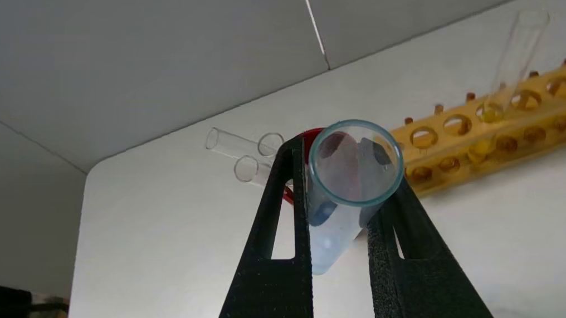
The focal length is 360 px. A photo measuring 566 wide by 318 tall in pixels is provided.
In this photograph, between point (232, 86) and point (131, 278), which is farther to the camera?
point (232, 86)

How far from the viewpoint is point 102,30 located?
397mm

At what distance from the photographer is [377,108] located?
1.460ft

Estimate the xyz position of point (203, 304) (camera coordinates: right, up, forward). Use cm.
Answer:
(-8.6, -15.8, 39.1)

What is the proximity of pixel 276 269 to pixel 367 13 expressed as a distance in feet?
1.399

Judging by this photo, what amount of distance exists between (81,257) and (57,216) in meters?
0.237

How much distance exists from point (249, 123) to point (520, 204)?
1.107 ft

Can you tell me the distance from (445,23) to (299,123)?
0.792ft

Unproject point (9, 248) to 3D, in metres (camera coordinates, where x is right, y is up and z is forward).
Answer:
(-0.534, -0.176, 0.724)

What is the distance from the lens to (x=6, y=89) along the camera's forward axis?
43.6cm

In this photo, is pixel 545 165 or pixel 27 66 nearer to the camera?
pixel 545 165

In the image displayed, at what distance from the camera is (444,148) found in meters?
0.295

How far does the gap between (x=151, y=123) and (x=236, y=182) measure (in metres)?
0.165

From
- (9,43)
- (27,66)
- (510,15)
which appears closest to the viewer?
(9,43)

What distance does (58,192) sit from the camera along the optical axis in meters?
0.610

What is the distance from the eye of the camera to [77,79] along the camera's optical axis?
17.39 inches

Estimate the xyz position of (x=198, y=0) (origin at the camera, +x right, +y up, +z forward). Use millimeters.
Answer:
(-90, 170, 388)

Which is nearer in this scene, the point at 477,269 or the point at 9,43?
the point at 477,269

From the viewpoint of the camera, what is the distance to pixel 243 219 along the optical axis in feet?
1.402

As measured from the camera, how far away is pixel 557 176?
334 mm

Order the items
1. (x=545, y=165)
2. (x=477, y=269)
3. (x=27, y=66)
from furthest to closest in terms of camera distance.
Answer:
(x=27, y=66) > (x=545, y=165) > (x=477, y=269)

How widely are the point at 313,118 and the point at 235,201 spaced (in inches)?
5.74

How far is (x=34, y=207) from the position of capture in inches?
24.87
